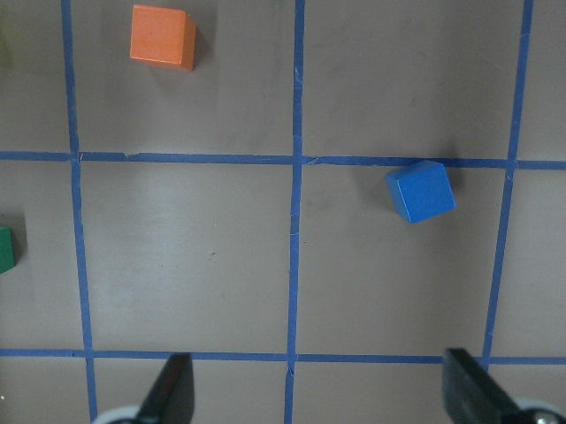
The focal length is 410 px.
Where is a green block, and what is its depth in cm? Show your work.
Position in the image: (6, 251)
Edge pixels: (7, 227), (7, 269)
Apparent size = 269 − 227 = 42 px
Actual size ≈ 4.8 cm
Distance = focal length × actual size / apparent size = 410 × 4.8 / 42 = 46.9 cm
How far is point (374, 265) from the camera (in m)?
0.48
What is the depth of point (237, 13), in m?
0.43
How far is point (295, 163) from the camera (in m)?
0.46
